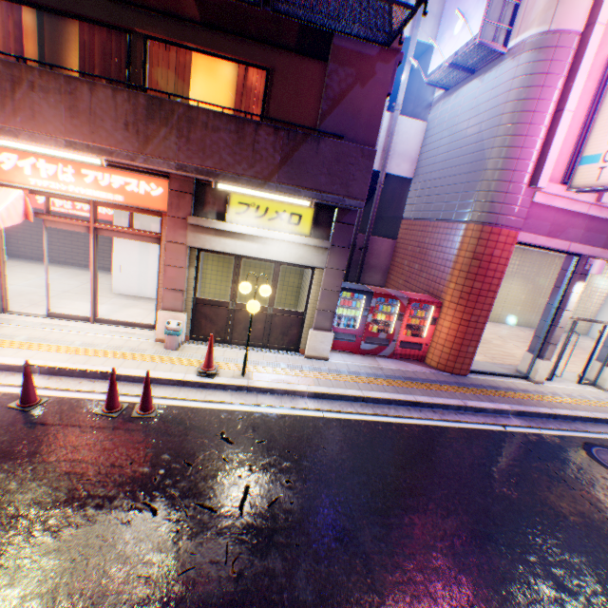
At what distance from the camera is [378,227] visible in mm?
15312

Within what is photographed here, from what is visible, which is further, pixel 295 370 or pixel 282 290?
pixel 282 290

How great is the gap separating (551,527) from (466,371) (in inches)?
196

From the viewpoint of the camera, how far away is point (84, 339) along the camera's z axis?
7.38 meters

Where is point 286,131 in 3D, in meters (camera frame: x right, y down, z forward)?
(-0.36, -3.49, 6.15)

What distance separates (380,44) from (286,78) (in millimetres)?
2190

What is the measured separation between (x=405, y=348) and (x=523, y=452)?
3.91 meters

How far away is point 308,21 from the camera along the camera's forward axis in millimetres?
5695

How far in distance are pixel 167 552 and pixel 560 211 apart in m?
11.3

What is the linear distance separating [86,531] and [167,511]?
0.87 meters

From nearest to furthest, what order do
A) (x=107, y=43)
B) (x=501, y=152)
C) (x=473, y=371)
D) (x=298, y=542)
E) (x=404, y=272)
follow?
(x=298, y=542), (x=107, y=43), (x=501, y=152), (x=473, y=371), (x=404, y=272)

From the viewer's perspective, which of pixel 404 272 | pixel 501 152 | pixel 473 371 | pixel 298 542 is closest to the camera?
pixel 298 542

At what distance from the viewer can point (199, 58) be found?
285 inches

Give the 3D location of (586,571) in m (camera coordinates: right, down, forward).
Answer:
(3.94, 3.72, 4.23)

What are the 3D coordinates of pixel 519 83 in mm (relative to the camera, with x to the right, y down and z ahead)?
(5463, -5608, 7719)

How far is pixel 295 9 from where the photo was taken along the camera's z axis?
5402 millimetres

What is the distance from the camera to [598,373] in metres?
10.7

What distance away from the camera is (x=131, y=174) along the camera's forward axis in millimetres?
6898

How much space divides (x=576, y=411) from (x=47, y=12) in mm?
15935

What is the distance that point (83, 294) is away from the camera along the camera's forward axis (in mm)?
10273

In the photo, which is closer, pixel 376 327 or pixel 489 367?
pixel 376 327

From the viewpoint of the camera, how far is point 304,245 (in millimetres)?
7742
